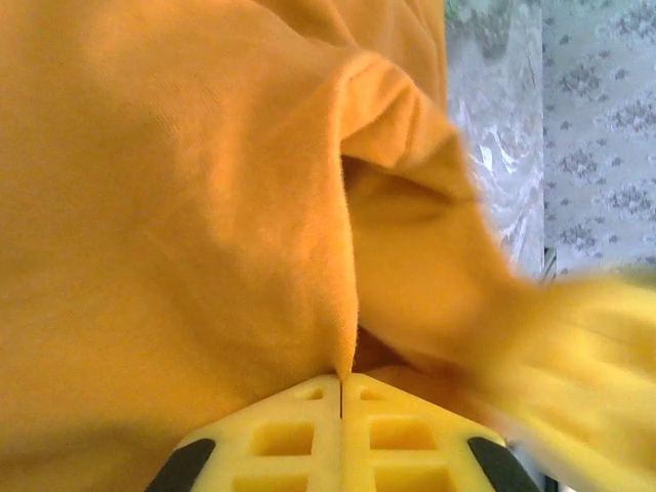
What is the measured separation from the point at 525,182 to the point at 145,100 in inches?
18.42

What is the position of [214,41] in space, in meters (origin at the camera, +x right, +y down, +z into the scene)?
(-0.027, -0.047, 0.091)

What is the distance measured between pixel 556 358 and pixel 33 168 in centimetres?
11.3

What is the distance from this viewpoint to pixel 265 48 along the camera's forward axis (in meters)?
0.09

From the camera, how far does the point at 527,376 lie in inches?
3.19

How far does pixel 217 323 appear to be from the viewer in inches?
3.44

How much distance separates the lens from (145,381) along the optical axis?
3.40 inches

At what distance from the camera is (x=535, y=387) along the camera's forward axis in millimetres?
80

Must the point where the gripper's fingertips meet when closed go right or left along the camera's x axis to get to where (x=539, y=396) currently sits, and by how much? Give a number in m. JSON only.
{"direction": "right", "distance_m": 0.040}

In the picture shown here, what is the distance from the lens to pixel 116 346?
0.09m

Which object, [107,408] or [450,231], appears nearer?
[107,408]

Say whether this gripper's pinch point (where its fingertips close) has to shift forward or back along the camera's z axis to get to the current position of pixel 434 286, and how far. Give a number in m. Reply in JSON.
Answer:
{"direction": "forward", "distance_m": 0.025}

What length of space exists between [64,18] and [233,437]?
8.9 centimetres

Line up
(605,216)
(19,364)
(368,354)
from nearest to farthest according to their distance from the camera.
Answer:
(19,364) < (368,354) < (605,216)

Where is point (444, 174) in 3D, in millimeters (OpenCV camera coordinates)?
(33, -21, 119)

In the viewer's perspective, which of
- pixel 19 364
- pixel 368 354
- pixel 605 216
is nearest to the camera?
pixel 19 364

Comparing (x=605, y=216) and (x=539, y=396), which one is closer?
(x=539, y=396)

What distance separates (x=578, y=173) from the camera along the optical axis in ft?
1.94

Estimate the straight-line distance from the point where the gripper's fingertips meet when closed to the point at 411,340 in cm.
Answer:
3.1

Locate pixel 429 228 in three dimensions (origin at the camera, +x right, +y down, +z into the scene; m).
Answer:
(0.030, -0.006, 0.124)

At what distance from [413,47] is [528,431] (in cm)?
18.2

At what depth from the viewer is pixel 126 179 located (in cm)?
8.5

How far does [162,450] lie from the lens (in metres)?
0.09

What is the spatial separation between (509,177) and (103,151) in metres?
0.41

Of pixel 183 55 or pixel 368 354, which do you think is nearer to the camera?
pixel 183 55

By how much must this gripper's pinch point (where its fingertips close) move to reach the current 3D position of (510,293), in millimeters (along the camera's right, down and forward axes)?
(45, -23, 12)

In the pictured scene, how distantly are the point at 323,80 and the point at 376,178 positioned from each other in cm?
4.7
